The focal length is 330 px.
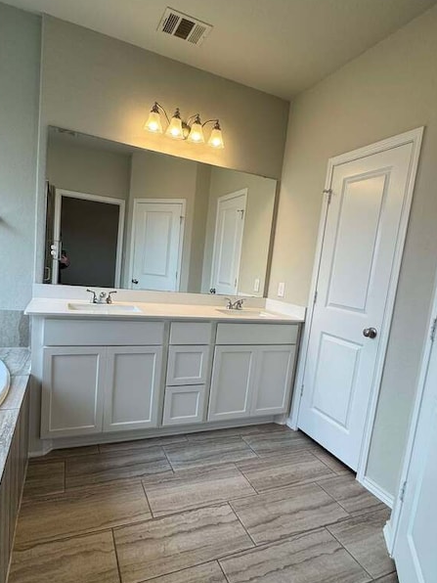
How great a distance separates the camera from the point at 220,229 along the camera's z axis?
289 cm

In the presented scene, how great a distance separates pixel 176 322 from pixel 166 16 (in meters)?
1.88

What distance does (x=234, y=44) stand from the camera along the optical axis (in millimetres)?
2347

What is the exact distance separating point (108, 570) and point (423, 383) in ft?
4.95

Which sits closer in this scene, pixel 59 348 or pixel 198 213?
pixel 59 348

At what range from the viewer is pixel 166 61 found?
2.54 metres

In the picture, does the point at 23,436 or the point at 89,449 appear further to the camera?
the point at 89,449

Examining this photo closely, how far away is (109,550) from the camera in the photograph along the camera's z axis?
135 cm

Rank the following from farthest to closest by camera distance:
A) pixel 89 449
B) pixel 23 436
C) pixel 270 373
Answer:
pixel 270 373 > pixel 89 449 > pixel 23 436

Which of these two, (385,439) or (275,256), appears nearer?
(385,439)

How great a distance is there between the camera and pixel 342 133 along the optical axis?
7.97 feet

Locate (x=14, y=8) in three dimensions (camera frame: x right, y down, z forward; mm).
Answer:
(-1290, -1771, 2179)

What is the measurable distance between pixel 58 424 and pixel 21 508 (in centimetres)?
48

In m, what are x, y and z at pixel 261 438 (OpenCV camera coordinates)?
(0.32, 1.10, 2.44)

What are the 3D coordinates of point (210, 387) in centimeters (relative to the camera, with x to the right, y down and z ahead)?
(-6, 70, 238)

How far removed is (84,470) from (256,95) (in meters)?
3.05

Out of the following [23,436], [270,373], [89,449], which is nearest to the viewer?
[23,436]

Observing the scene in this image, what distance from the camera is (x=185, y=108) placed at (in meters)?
2.63

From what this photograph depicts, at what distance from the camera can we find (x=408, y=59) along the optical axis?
2.01 meters

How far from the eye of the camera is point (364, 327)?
2121mm

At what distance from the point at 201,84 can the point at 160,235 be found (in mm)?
1192

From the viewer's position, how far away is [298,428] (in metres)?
2.61

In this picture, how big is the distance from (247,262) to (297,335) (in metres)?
0.78
